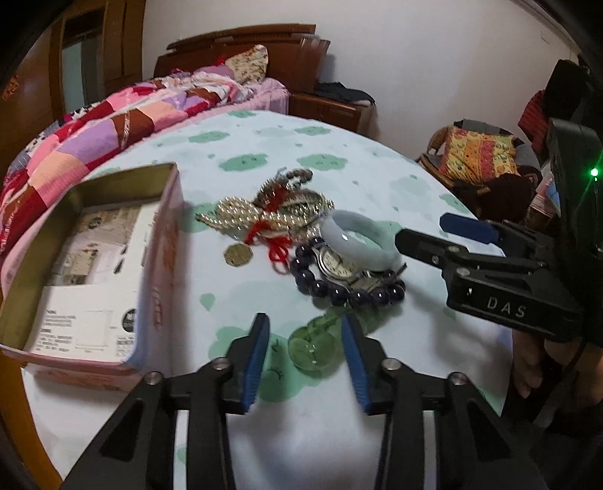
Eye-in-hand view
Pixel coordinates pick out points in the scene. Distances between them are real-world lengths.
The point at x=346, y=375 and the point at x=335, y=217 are 12.6 cm apart.
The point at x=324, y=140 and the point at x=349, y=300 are 30.2 cm apart.
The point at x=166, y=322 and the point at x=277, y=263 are 9.4 cm apart.
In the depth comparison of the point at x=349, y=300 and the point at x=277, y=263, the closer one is the point at x=349, y=300.
